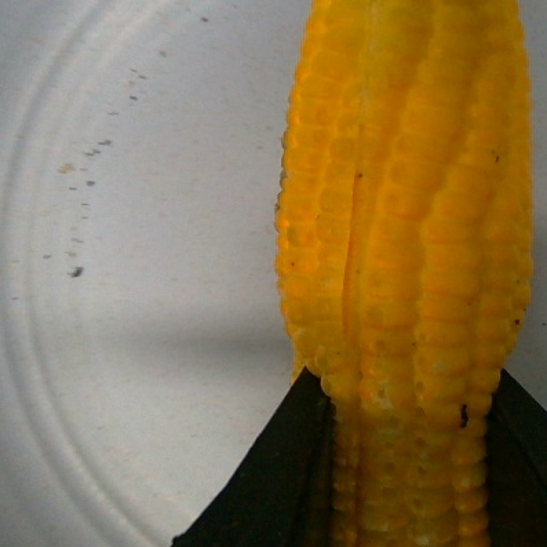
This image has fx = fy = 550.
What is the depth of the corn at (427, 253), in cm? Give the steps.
Physical span ~ 3.9 cm
Edges: (277, 253), (529, 253)
Apparent span = 529 - 277 = 252 px
Distance = focal length * physical span / apparent span = 550 * 3.9 / 252 = 8.5 cm
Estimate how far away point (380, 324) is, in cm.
7.8
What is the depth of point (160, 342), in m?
0.140
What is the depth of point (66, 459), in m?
0.140
